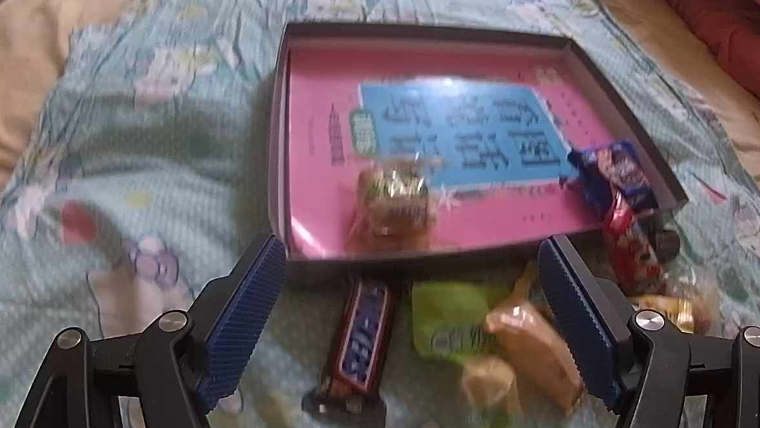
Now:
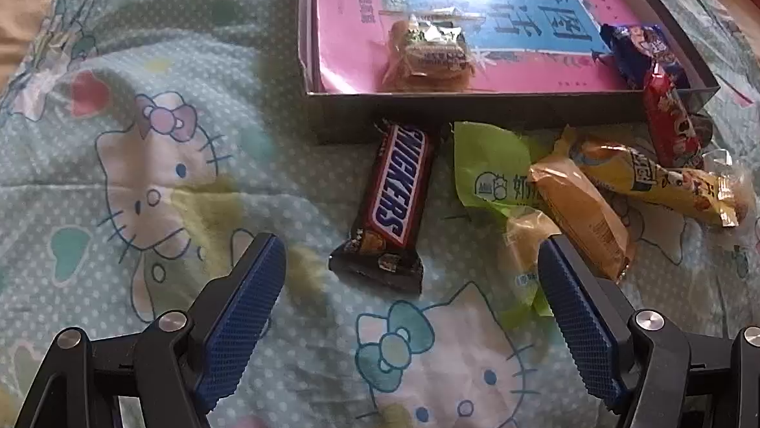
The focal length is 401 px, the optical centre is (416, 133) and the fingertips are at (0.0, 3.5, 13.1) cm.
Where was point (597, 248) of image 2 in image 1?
[550, 384]
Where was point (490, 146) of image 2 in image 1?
[446, 304]
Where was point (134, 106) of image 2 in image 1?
[120, 247]
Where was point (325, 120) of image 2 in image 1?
[296, 272]
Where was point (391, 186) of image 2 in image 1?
[356, 340]
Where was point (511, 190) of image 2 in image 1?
[467, 340]
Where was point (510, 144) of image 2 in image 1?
[467, 298]
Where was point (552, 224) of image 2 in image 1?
[506, 367]
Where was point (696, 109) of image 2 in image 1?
[664, 224]
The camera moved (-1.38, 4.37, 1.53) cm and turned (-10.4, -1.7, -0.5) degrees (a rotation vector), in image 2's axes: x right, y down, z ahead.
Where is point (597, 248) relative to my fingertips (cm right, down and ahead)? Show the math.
In image 1: (550, 384)
Lens distortion: too large to triangulate
Depth ≈ 17.9 cm
Right of the camera ≈ 9.0 cm
Down from the camera ≈ 5.7 cm
From the fingertips = (right, down, depth) - fingertips = (9.0, 5.7, 17.9) - (0.0, 3.5, 13.1) = (9.0, 2.2, 4.8) cm
If I closed now, would that point be between the fingertips? no
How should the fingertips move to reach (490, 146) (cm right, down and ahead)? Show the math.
In image 1: (446, 304)
Lens distortion: too large to triangulate
Depth ≈ 18.0 cm
Right of the camera = (x - centre x) × depth / focal length = (490 - 416) × 18.0 / 401 = 3.3 cm
Down from the camera = (y - centre y) × depth / focal length = (146 - 133) × 18.0 / 401 = 0.6 cm
From the fingertips = (right, down, depth) - fingertips = (3.3, 0.6, 18.0) - (0.0, 3.5, 13.1) = (3.3, -2.9, 4.9) cm
If I closed now, would that point be between the fingertips? no
